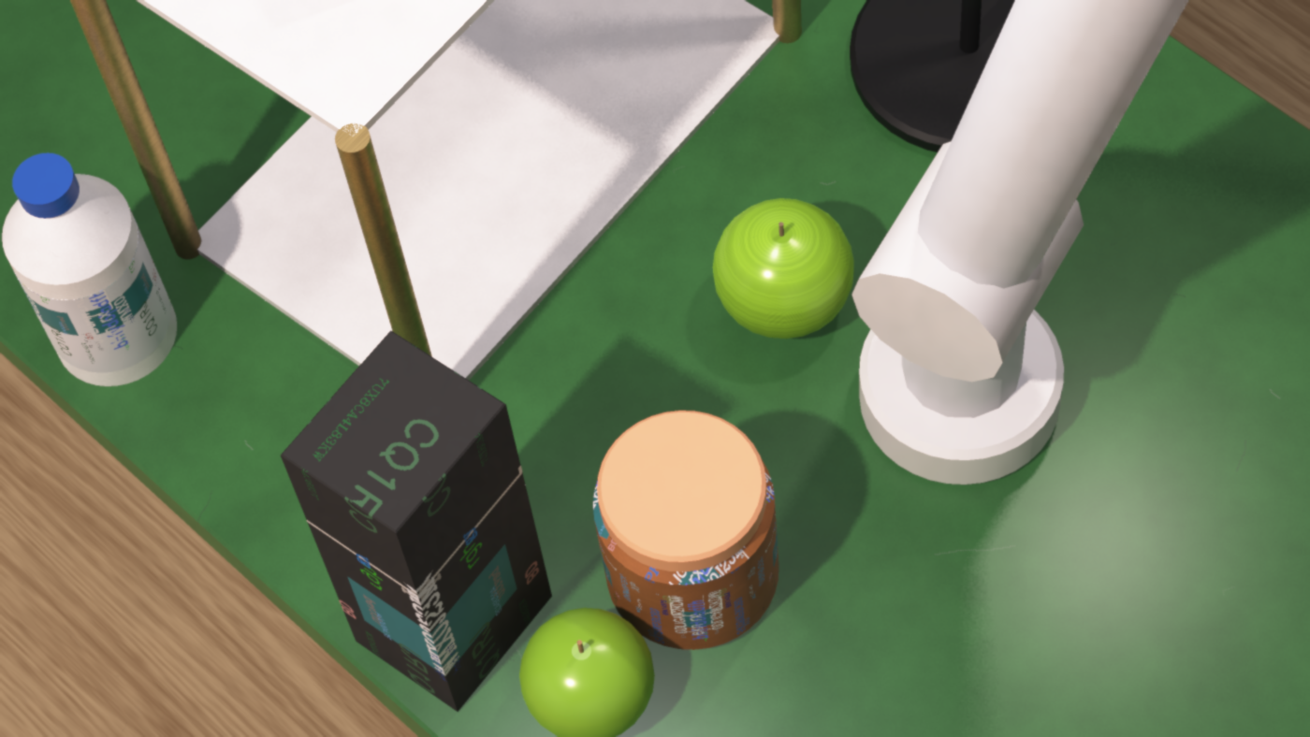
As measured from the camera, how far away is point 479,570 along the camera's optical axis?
50.65 inches

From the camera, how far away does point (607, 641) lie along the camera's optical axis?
1312 millimetres

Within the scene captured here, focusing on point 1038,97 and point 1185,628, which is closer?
point 1038,97

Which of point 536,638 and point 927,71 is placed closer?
point 536,638

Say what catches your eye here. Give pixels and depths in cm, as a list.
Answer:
- jar [687,529]: 128.8 cm

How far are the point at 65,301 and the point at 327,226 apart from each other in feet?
0.55

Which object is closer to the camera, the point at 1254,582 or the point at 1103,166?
the point at 1254,582

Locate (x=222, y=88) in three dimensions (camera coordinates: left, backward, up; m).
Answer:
(0.245, -1.556, 0.158)

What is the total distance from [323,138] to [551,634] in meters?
0.36

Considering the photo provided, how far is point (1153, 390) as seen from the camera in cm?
142.3

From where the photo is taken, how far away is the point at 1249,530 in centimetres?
138.1

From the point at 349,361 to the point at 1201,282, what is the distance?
1.487ft

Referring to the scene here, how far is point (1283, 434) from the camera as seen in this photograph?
1.41m

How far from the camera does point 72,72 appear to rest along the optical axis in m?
1.57

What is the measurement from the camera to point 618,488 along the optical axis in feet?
4.27

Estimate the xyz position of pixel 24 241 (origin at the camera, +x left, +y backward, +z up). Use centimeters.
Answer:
(31.4, -136.9, 6.3)

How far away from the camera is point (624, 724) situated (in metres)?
1.32

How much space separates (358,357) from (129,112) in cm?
18.1
